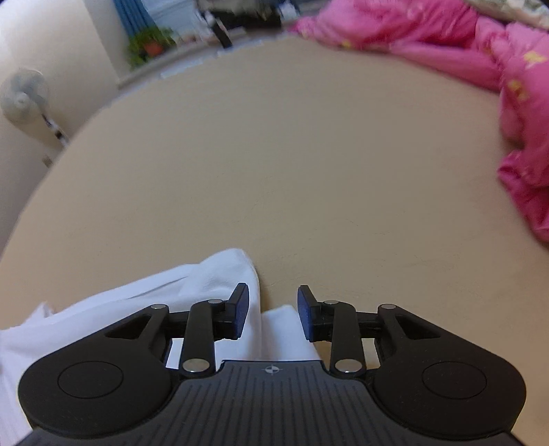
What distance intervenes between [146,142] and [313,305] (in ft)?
1.887

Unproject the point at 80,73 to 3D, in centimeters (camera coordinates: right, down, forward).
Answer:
(-141.6, -111.4, 125.4)

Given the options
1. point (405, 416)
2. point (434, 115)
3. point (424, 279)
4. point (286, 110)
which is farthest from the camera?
point (286, 110)

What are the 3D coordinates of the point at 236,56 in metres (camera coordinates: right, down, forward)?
(-0.164, -0.731, 0.955)

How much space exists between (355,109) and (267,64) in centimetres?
48.1

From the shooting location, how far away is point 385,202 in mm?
262

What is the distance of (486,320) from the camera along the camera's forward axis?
0.502 feet

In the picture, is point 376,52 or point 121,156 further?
point 376,52

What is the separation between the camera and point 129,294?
22.8 centimetres

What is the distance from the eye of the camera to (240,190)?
32.6 cm

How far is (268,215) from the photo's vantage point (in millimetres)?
286

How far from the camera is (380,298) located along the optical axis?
197mm

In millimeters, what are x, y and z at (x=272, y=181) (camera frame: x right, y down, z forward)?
(-3, -52, 324)

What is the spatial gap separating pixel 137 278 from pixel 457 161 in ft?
1.407

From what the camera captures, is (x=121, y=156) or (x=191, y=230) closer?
(x=191, y=230)

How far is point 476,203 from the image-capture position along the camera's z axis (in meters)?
0.231

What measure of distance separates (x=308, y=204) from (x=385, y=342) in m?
0.220

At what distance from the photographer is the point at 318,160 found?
33.5 centimetres

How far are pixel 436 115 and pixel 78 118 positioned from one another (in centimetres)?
221.9

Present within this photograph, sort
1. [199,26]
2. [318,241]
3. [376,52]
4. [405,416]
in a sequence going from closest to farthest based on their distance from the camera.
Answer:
[405,416], [318,241], [376,52], [199,26]

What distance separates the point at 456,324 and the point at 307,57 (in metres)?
0.827

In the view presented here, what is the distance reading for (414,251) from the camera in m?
0.216

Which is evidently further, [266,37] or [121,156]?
[266,37]
